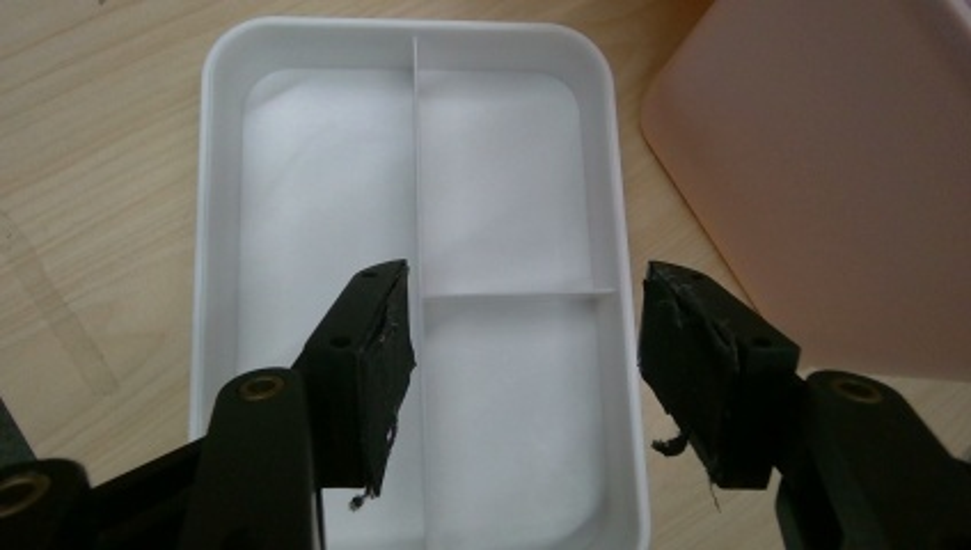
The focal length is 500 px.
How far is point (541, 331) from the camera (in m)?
0.21
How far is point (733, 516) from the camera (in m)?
0.21
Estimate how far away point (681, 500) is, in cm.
20.9
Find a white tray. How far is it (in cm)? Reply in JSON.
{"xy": [319, 69], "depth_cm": 21.6}
